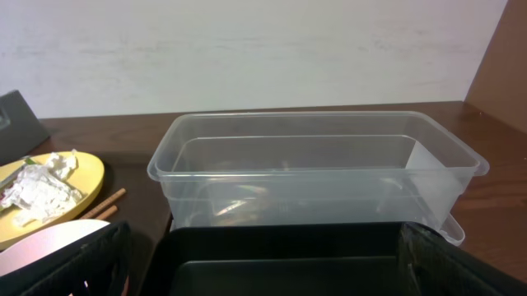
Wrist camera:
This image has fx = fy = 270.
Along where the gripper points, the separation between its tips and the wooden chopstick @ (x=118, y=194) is 0.227 m.
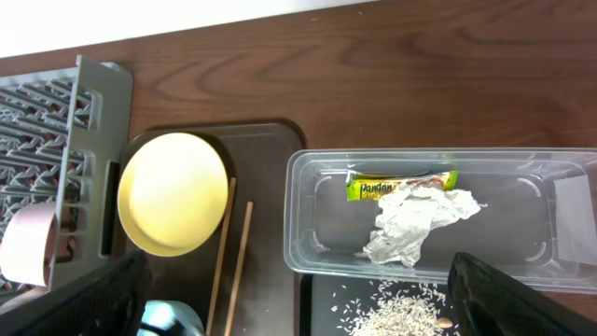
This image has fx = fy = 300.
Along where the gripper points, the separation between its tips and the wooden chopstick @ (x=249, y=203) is 0.312 m.
